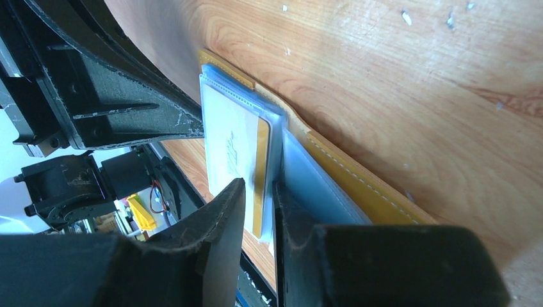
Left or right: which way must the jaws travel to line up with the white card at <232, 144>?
Left.
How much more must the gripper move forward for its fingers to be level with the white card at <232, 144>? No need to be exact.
Approximately 2 cm.
